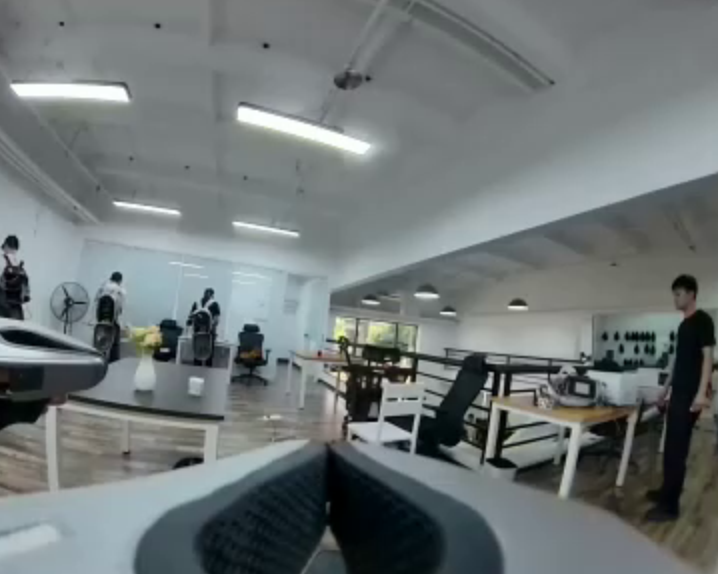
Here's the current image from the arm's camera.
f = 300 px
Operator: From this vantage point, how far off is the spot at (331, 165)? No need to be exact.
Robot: Estimated at 4.5 m.
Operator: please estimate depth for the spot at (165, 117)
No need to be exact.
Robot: Approximately 3.3 m.
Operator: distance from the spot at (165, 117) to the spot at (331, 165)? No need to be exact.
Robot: I get 2.5 m.
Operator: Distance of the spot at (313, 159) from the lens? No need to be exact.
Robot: 4.4 m from the camera.
